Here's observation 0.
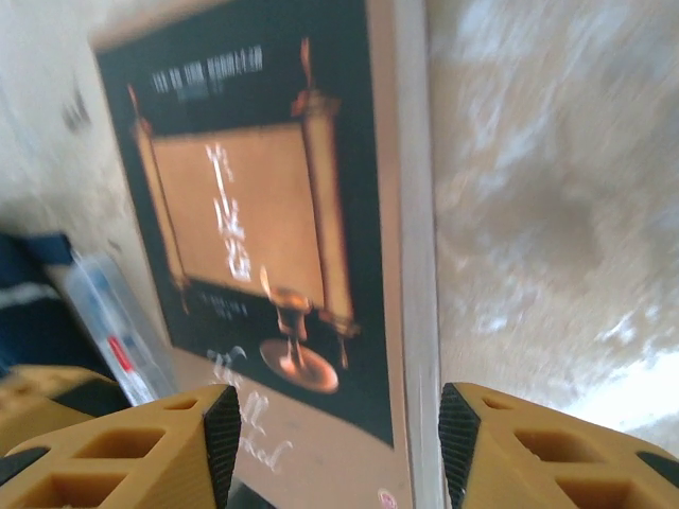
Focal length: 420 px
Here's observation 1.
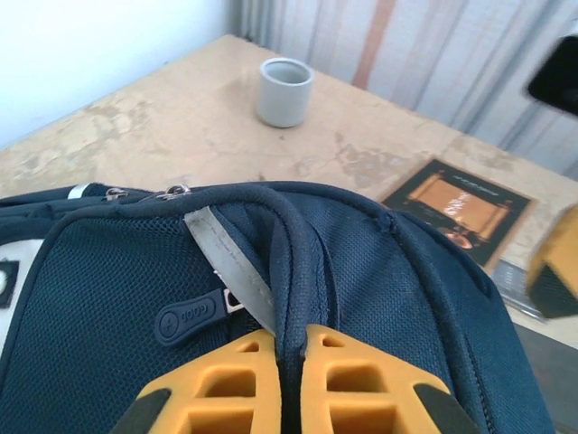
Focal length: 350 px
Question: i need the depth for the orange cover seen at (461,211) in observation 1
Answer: Depth: 432 mm.

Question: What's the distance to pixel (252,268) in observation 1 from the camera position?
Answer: It's about 95 mm away.

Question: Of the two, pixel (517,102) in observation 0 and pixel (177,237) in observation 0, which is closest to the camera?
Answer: Pixel (517,102) in observation 0 is nearer the lens.

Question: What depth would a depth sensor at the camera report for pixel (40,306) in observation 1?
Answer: The depth is 112 mm.

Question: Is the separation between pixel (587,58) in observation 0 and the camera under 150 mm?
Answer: yes

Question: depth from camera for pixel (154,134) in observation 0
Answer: It's roughly 164 mm from the lens.

